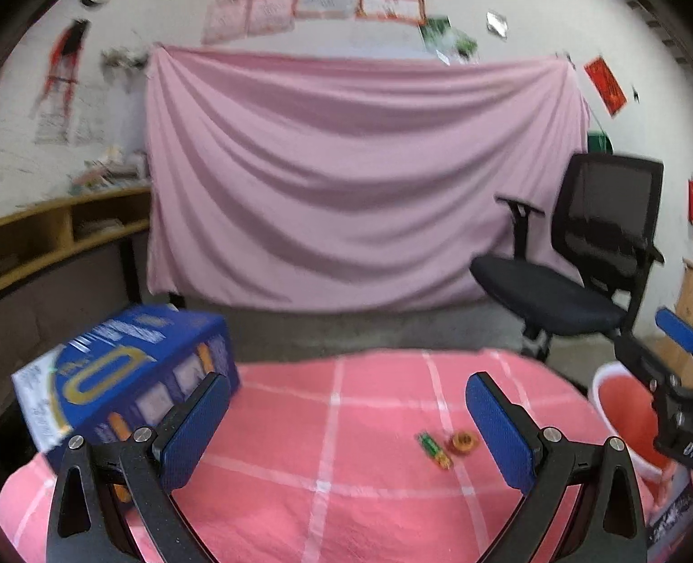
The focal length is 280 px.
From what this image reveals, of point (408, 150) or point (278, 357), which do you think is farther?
point (278, 357)

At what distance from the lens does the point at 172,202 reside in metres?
0.841

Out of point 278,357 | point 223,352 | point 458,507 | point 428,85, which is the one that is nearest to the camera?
point 458,507

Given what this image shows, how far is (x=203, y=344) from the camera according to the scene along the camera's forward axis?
183mm

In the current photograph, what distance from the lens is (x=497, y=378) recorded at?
26.5cm

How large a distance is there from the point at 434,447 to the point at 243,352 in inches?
42.51

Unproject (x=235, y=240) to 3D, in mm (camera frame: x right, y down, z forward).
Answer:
(-397, -150, 931)

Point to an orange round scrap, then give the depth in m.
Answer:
[462,442], 0.182 m

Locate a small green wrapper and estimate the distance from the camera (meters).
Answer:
(432,448), 0.178 meters

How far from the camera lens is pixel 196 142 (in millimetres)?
802

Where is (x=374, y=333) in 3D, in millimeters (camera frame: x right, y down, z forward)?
(120, 221, 1163)

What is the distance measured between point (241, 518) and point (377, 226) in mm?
916

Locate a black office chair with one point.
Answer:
[583, 271]

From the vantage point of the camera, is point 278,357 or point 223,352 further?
point 278,357

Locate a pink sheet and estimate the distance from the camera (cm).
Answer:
(358, 185), 89.5 cm

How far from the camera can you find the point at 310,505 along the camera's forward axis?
12.6 centimetres

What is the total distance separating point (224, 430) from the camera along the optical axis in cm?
17.6

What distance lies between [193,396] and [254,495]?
10.0 centimetres

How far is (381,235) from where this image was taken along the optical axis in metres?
0.954

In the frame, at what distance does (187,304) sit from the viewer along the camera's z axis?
3.618 feet

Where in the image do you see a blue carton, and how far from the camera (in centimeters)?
(123, 379), 11.3 centimeters

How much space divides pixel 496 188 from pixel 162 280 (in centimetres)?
133.3

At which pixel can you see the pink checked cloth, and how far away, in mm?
(326, 447), 176 mm
